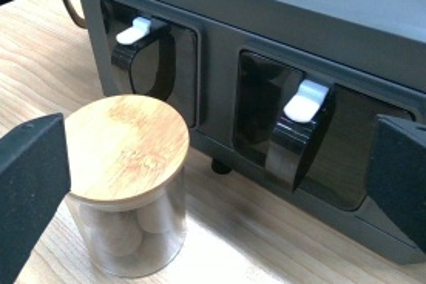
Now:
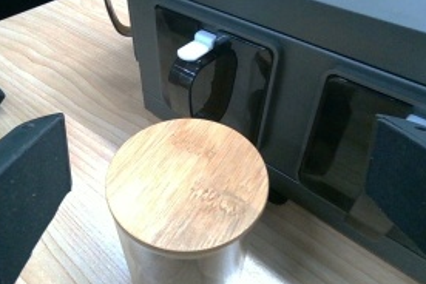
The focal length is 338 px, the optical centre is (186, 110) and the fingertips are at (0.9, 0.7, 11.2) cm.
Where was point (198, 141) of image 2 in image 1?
[132, 113]
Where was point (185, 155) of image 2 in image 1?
[120, 125]
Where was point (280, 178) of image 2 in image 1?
[218, 148]
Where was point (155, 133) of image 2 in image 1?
[95, 108]
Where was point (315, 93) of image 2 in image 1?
[234, 67]
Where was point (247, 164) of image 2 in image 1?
[172, 129]
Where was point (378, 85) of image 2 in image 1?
[280, 57]
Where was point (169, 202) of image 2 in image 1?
[101, 163]
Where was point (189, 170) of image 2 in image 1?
[121, 137]
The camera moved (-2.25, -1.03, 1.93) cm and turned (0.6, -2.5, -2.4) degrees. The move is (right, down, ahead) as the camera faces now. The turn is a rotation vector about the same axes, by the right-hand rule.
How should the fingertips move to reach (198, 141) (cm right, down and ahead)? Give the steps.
Same point in image 1: (132, 113)
Lens distortion: small
Without the rotation = (132, 113) rotated by (-0.6, 2.5, 2.4) degrees = (147, 115)
Disparity in x = 147 - 198 = -51 px
Pixels from centre = 147 - 186 = -39 px
Depth = (focal length * move right - pixels from centre * move ahead) / disparity = (338 * (-2.25) - (-39) * 1.93) / (-51) = (-760.5 - (-75.27)) / (-51) = -685.23 / (-51) = 13.4 cm
Right of the camera = (x - centre x) * depth / focal length = (198 - 186) * 13.4 / 338 = 0.5 cm
Down from the camera = (y - centre y) * depth / focal length = (141 - 110) * 13.4 / 338 = 1.2 cm
From the fingertips = (right, down, depth) - fingertips = (0.5, 1.2, 13.4) - (0.9, 0.7, 11.2) = (-0.4, 0.5, 2.2) cm
Between the fingers? no
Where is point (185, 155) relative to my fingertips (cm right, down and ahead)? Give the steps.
Same point in image 1: (120, 125)
Lens distortion: small
Without the rotation = (120, 125) rotated by (-0.6, 2.5, 2.4) degrees = (135, 126)
Disparity in x = 135 - 185 = -50 px
Pixels from centre = 135 - 186 = -51 px
Depth = (focal length * move right - pixels from centre * move ahead) / disparity = (338 * (-2.25) - (-51) * 1.93) / (-50) = (-760.5 - (-98.43)) / (-50) = -662.07 / (-50) = 13.2 cm
Right of the camera = (x - centre x) * depth / focal length = (185 - 186) * 13.2 / 338 = 0.0 cm
Down from the camera = (y - centre y) * depth / focal length = (155 - 110) * 13.2 / 338 = 1.8 cm
From the fingertips = (right, down, depth) - fingertips = (0.0, 1.8, 13.2) - (0.9, 0.7, 11.2) = (-0.9, 1.1, 2.0) cm
Between the fingers? no
